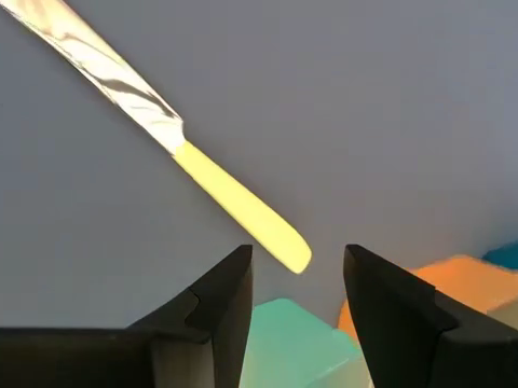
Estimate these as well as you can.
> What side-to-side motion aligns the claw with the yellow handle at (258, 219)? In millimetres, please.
It's 14 millimetres left.
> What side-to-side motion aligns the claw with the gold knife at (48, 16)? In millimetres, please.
It's 86 millimetres left.
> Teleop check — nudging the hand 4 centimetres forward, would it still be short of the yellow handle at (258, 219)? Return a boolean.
true
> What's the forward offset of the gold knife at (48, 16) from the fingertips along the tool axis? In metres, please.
That'd be 0.037 metres.
